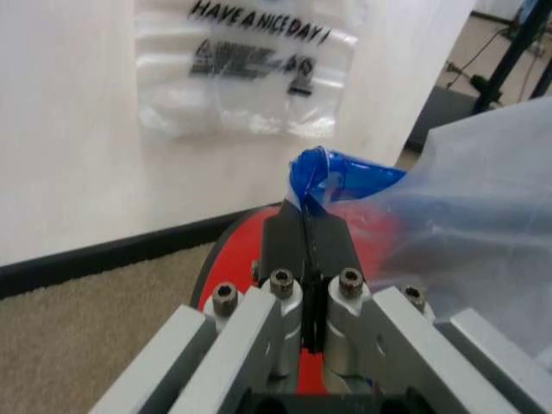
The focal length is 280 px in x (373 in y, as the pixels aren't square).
what is the distance from camera to the spot at [66, 367] minus the distance to the spot at [140, 50]
[cm] Reply in plain English.
Answer: By about 10.1 centimeters.
Please tell me the depth of the spot at [73, 248] as seen from the camera. [cm] Reply in plain English.
Answer: Roughly 43.5 centimeters.
So how far away from us is the spot at [78, 151] in this picture, in cm? Reply in plain English.
Answer: 35.9 centimeters, roughly.
Quick one: depth of the spot at [115, 158], in cm? Reply in plain English.
Answer: Its depth is about 38.7 centimeters.
What's the distance to the spot at [16, 78] from the camera position, in cm? Reply in plain English.
Answer: That's 29.0 centimeters.
So how far is the spot at [115, 158] from the spot at [140, 50], in cm? Reply in plain English.
Answer: It comes to 14.1 centimeters.
What's the depth to the spot at [279, 174], in cm? Reply in plain English.
Answer: Depth: 57.3 centimeters.
Estimate the distance that separates the spot at [78, 151] and the spot at [16, 78]. [cm] Reply in plain English.
Answer: About 8.4 centimeters, straight-line.
